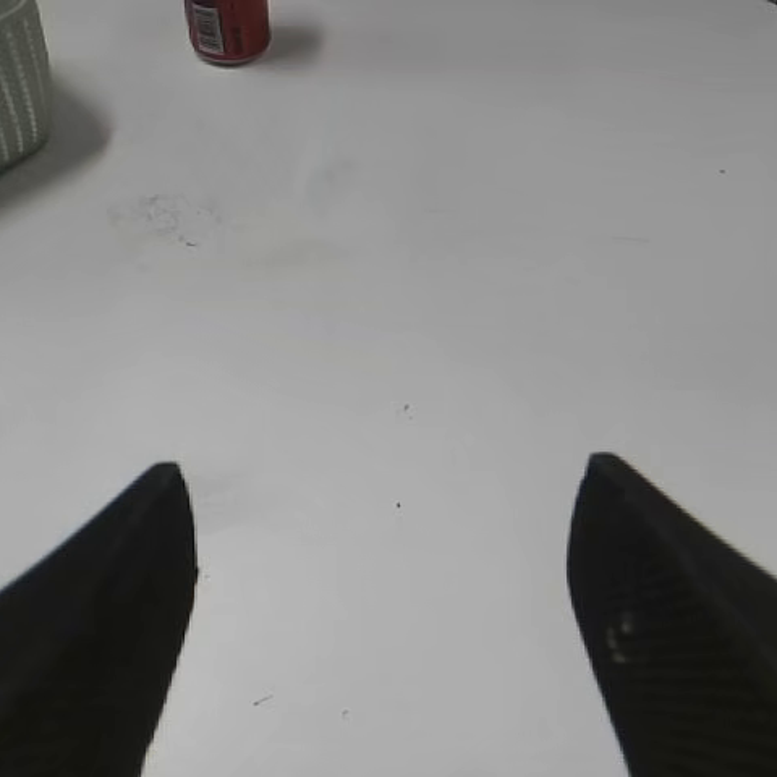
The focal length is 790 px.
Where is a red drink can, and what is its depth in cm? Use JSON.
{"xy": [227, 28], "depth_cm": 54.0}
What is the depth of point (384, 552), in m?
0.341
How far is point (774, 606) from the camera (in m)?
0.080
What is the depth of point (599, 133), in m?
0.525
